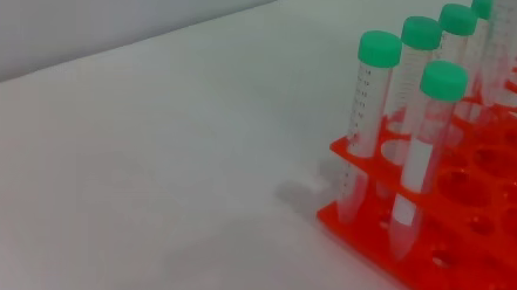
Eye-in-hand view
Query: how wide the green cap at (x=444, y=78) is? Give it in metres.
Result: 0.02 metres.
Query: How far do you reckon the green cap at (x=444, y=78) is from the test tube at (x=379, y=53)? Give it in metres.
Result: 0.03 metres.
